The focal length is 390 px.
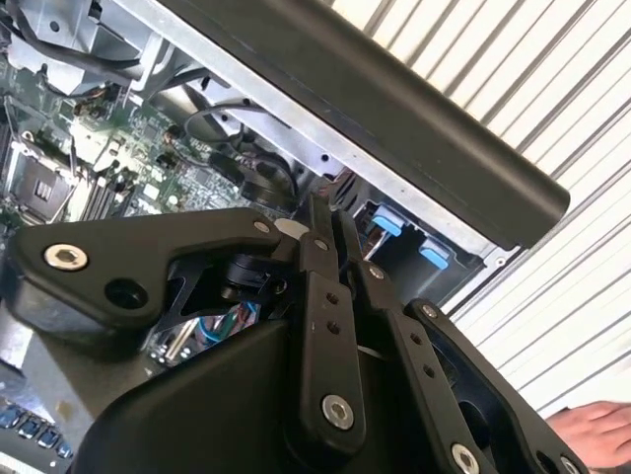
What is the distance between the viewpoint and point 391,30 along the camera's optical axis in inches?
11.45

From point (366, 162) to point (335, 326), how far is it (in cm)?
11.1

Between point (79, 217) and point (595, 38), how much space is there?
475mm

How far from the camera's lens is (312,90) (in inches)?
6.75

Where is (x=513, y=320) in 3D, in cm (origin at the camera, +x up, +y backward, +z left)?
(-8.7, -39.6, -20.3)

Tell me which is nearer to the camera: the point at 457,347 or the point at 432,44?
the point at 457,347

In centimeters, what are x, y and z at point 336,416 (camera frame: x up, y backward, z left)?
(-3.0, -6.5, -0.4)

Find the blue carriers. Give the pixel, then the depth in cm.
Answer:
(386,223), 20.1 cm

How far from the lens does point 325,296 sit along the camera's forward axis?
95 mm

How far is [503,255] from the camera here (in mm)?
191

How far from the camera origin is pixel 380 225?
0.204 m

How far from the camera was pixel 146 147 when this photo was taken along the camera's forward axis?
1.172ft

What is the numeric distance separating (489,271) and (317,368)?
15.3 cm

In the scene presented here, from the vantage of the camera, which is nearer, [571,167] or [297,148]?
[297,148]

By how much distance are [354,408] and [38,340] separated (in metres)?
0.055

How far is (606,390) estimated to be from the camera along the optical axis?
428 mm

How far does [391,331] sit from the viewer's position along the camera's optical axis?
95 mm

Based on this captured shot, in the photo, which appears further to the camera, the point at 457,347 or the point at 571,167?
the point at 571,167
